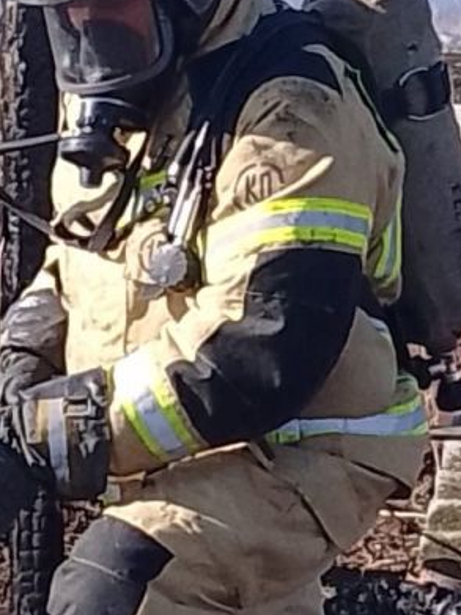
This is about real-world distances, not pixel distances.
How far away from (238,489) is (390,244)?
1.73ft

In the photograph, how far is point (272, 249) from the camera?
3240 millimetres

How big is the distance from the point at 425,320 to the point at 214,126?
0.60 meters

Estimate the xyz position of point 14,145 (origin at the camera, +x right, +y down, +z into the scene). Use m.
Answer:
(-0.37, -0.28, 3.51)

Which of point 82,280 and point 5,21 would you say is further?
point 5,21

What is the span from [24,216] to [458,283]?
0.87 metres

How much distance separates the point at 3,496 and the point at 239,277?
1.77ft

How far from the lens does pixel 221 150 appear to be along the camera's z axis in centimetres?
336

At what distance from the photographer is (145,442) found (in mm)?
3301

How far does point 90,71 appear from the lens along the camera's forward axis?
351cm

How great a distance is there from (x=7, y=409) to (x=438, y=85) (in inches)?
39.0

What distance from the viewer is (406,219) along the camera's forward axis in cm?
369

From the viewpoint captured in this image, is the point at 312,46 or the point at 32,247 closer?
the point at 312,46

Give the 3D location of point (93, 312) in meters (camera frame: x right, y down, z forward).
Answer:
(-0.25, 0.01, 3.61)

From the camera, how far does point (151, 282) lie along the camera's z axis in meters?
3.42

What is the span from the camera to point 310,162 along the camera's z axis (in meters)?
3.27

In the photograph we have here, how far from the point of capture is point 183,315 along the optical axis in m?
3.41

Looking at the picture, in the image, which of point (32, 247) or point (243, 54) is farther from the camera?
point (32, 247)

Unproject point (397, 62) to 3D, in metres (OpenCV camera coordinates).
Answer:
(0.30, -0.44, 3.66)

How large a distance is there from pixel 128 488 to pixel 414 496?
17.0 ft

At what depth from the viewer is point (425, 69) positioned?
3680 millimetres
